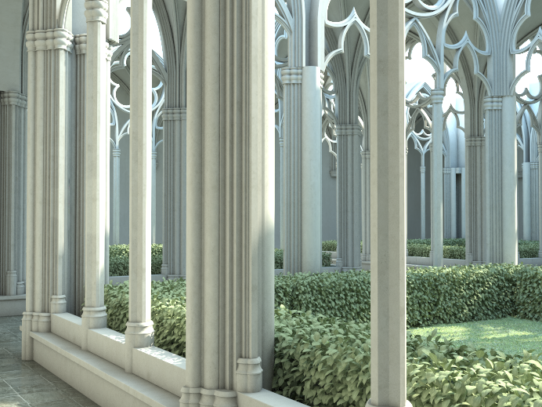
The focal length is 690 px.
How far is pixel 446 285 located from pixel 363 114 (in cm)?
1328

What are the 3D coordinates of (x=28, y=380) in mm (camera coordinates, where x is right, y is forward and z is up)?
(-2594, 7438, -1894)

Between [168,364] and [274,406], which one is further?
[168,364]

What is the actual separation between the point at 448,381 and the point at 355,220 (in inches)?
509

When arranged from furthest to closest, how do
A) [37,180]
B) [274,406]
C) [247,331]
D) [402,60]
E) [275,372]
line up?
[37,180] > [275,372] > [247,331] > [274,406] > [402,60]

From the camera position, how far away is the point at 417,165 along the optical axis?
35.7 metres

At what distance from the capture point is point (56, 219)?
851cm

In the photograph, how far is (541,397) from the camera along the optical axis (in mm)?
3301

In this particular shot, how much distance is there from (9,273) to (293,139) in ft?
19.2

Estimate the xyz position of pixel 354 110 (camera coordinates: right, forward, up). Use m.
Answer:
(2.05, 17.07, 2.29)

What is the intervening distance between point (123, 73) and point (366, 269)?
39.0ft

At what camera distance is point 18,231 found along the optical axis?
1279cm

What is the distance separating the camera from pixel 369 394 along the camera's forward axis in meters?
4.24

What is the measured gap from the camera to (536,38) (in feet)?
41.2

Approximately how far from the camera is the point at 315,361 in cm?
451

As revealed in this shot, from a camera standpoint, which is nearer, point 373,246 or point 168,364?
point 373,246

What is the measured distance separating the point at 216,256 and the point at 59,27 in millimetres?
5135

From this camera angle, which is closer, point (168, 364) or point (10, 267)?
point (168, 364)

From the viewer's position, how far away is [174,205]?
14548mm

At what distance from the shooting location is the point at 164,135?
1460 cm

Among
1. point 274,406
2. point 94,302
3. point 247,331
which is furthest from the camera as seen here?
point 94,302

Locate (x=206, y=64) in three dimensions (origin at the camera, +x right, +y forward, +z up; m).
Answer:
(-0.44, 4.73, 0.94)

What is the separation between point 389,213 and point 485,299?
8.91 meters
